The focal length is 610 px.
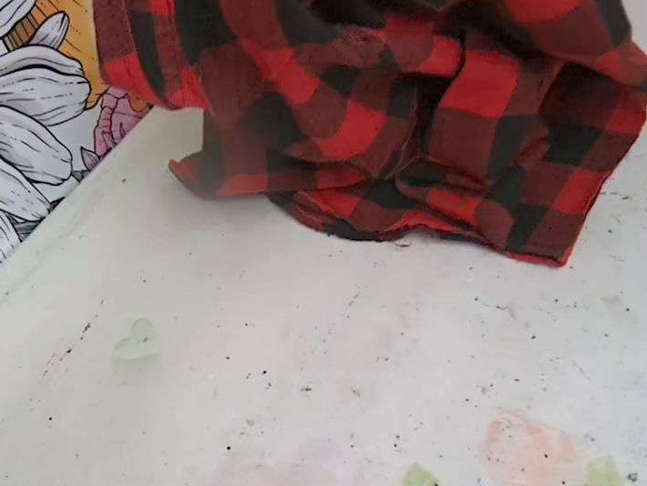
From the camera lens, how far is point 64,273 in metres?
0.48

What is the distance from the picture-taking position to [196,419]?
37.6 cm

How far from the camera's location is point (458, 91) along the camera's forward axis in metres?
0.37

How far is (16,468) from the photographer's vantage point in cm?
37.7

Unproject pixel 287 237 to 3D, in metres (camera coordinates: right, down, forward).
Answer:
(-0.030, -0.002, 0.460)

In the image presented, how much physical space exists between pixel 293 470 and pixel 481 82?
0.749 ft

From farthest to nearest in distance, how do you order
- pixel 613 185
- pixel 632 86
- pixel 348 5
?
1. pixel 613 185
2. pixel 632 86
3. pixel 348 5

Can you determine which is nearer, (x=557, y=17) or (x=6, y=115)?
(x=557, y=17)

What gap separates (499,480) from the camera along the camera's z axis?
1.054ft

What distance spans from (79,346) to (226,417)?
0.14 m

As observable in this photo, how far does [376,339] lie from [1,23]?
374mm

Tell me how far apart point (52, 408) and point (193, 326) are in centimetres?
11.3

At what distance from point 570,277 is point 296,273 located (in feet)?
0.57

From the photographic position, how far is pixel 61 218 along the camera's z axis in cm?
52.7

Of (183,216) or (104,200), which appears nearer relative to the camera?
(183,216)

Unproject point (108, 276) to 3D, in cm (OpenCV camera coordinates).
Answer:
(-17.5, 2.6, 47.3)

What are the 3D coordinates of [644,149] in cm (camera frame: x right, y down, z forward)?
(20.7, -5.4, 44.4)

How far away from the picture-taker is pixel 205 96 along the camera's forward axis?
34.3 cm

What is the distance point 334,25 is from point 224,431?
0.22 metres

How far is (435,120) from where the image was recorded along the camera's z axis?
1.269 ft

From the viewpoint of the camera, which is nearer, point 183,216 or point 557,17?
point 557,17

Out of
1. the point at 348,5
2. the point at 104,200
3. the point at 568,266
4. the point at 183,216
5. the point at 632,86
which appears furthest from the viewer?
the point at 104,200

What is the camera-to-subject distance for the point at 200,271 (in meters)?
0.46
